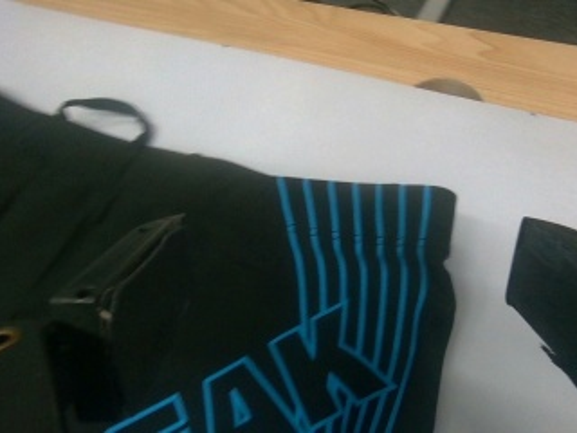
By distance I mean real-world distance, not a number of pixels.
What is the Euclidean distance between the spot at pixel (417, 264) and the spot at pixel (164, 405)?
11.2 centimeters

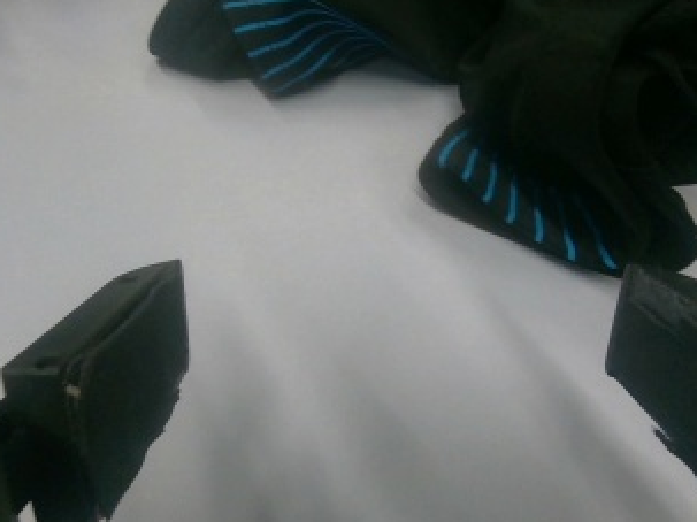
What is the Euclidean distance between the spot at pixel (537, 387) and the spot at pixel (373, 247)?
6.9 centimeters

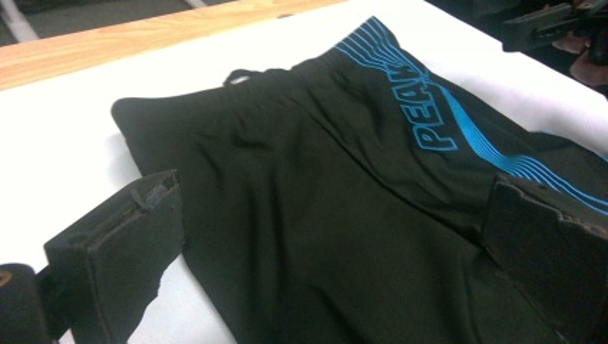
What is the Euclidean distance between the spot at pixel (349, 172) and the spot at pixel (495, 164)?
14.7 centimeters

